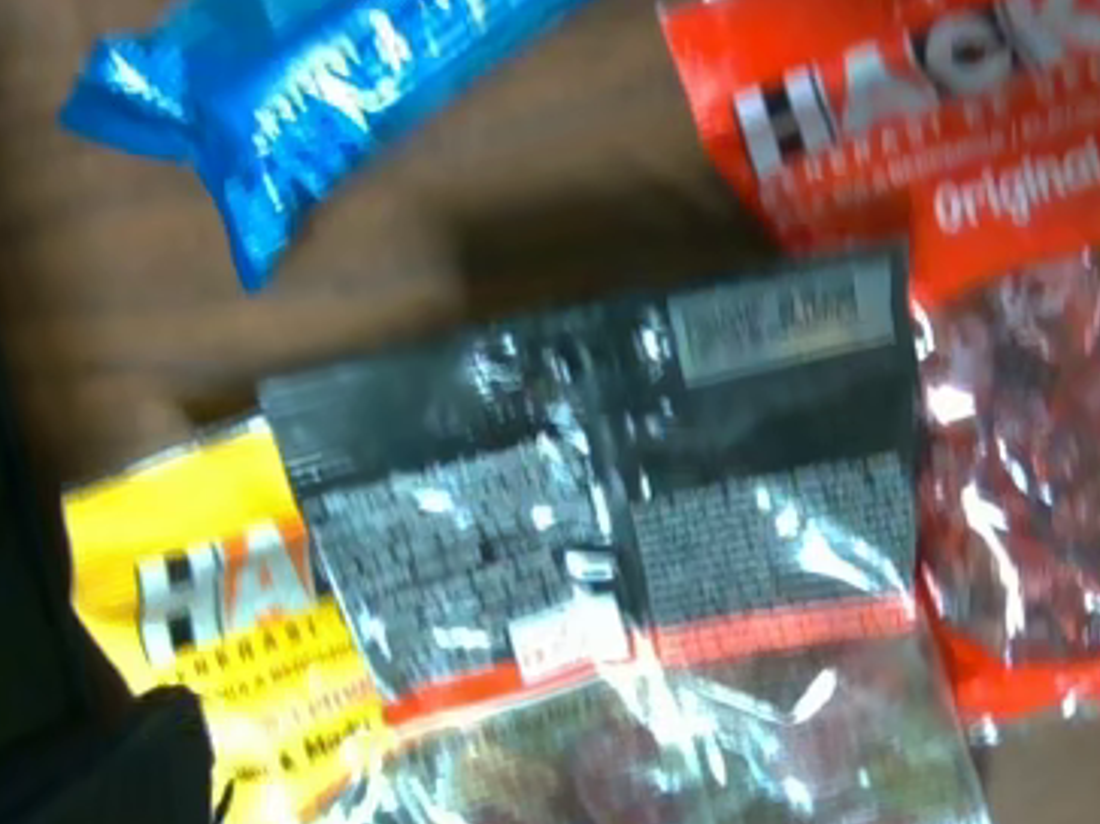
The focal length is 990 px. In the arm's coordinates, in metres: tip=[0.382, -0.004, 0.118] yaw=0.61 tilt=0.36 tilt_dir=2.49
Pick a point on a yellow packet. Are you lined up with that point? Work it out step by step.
Yellow packet: at (189, 607)
Going straight down, the gripper lands at: (709, 545)
Offset right in the picture ≈ -0.105 m
Offset up in the picture ≈ -0.016 m
Picture right, in the arm's axes = (cos(yaw), sin(yaw)) = (cos(0.61), sin(0.61)) = (0.820, 0.573)
Picture up, in the arm's axes = (-sin(yaw), cos(yaw)) = (-0.573, 0.820)
Move = offset right × picture right + offset up × picture up = -0.105 × (0.820, 0.573) + (-0.016) × (-0.573, 0.820) = (-0.077, -0.073) m
Target = tip + move = (0.382, -0.004) + (-0.077, -0.073) = (0.305, -0.077) m
Length of the move = √((-0.077)² + (-0.073)²) = 0.106 m
Lined up (within 0.02 m)? 0.106 ≥ 0.02, so no
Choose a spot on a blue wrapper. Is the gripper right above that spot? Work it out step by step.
Blue wrapper: at (404, 16)
Going straight down, the gripper lands at: (709, 545)
Offset right in the picture ≈ -0.057 m
Offset up in the picture ≈ 0.098 m
Picture right, in the arm's axes = (cos(yaw), sin(yaw)) = (cos(0.61), sin(0.61)) = (0.820, 0.573)
Picture up, in the arm's axes = (-sin(yaw), cos(yaw)) = (-0.573, 0.820)
Move = offset right × picture right + offset up × picture up = -0.057 × (0.820, 0.573) + 0.098 × (-0.573, 0.820) = (-0.103, 0.048) m
Target = tip + move = (0.382, -0.004) + (-0.103, 0.048) = (0.279, 0.044) m
Length of the move = √((-0.103)² + 0.048²) = 0.114 m
Lined up (within 0.02 m)? 0.114 ≥ 0.02, so no
